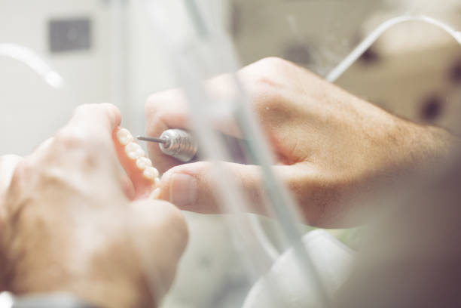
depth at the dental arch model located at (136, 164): 33.7 cm.
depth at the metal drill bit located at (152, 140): 35.0 cm.
